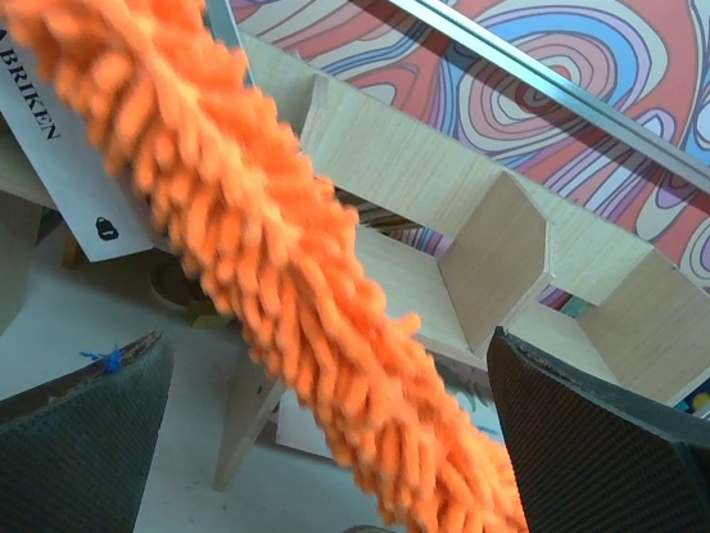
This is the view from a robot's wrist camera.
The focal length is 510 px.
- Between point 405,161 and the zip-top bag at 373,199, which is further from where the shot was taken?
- not in frame
- Estimate the real-world distance between point 257,40 and the duster at 285,269. A rough figure will do.
- 28 cm
- Would you say the bookshelf at 489,230 sits under 20 cm away from the camera? True or false?
- false
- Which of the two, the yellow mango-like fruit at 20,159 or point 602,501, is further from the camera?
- can't see any yellow mango-like fruit
